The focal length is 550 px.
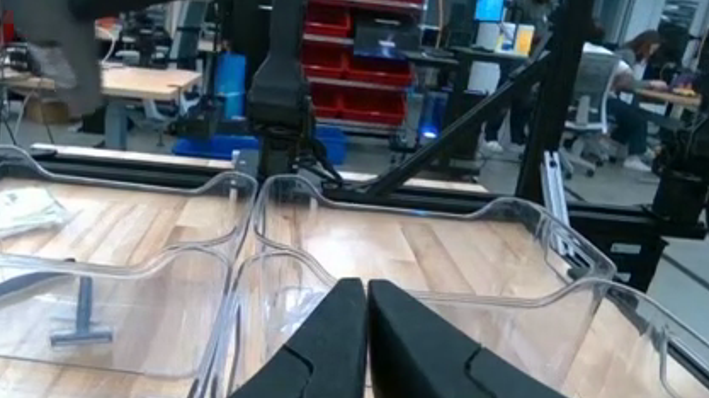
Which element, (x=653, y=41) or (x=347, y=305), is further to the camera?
(x=653, y=41)

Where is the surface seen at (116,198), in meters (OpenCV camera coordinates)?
(-0.306, -0.001, 0.686)

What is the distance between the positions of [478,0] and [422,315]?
3.941 m

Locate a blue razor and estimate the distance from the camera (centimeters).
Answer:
(0,288), 36.8 centimeters

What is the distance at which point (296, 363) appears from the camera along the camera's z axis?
70 mm

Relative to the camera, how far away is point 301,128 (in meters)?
0.725

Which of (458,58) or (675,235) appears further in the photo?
(458,58)

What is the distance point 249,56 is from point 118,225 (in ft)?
11.245

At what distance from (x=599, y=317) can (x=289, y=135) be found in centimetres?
42.0

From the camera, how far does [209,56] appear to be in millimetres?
3535

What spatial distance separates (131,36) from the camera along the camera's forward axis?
8.404 feet

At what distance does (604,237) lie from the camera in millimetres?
822

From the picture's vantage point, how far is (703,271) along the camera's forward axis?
10.114ft

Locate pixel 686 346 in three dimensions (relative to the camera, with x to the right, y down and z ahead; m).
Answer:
(0.292, 0.130, 0.500)

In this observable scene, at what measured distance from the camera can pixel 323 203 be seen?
76.1 cm

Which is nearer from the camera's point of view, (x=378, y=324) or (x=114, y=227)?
(x=378, y=324)

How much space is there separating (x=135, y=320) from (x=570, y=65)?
0.631 meters

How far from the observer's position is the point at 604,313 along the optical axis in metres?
0.565
